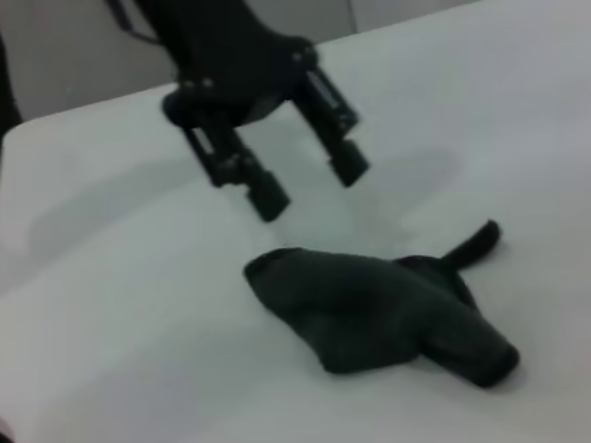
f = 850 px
1. What's the length of the vector from the surface at [241, 364] to the surface at [468, 244]?
A. 273 millimetres
B. 139 millimetres
B.
2. Which one is more distant from the lens: the surface at [62, 387] or the surface at [143, 257]?
A. the surface at [62, 387]
B. the surface at [143, 257]
B.
3. So how far away from us is the surface at [468, 244] in this picture?
A. 458 millimetres
B. 307 millimetres
A.
4. The surface at [241, 364] and the surface at [521, 175]: how much farther off is the second one?
A. 102 millimetres
B. 35 millimetres
C. 60 millimetres
A.
5. What depth does the camera see the surface at [296, 249] at?
A. 208 millimetres
B. 446 millimetres
B.
